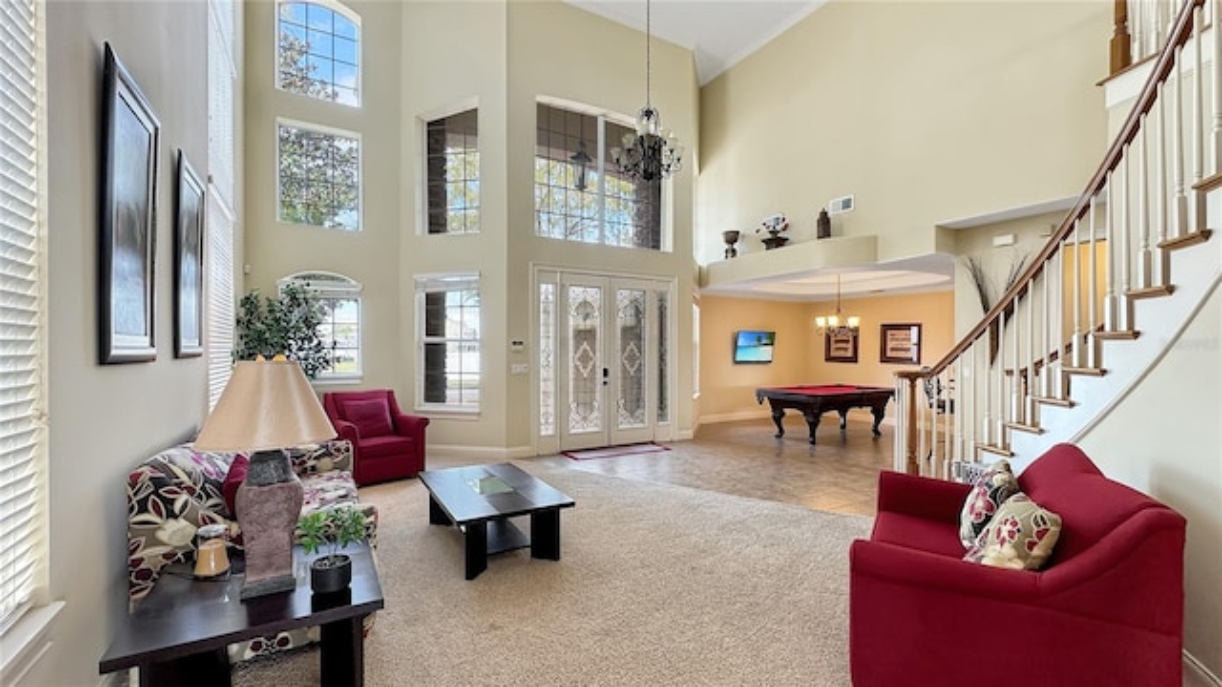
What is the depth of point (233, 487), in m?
2.67
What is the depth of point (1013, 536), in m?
1.91
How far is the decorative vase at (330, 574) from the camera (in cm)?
179.3
